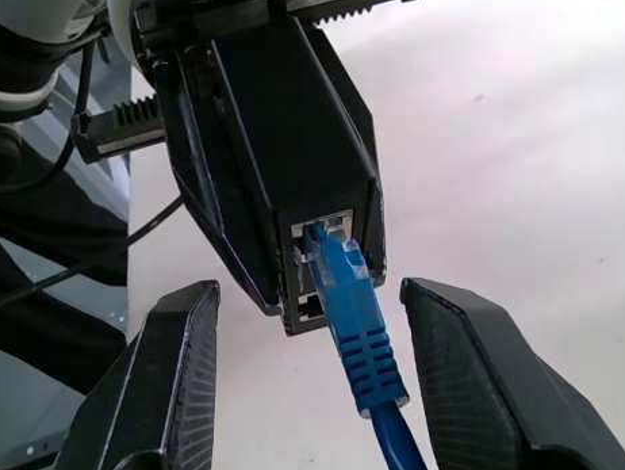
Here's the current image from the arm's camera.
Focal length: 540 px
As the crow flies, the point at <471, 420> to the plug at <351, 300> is 3.2 cm.
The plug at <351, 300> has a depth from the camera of 9.6 cm.
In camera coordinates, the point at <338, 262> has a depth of 9.8 cm.
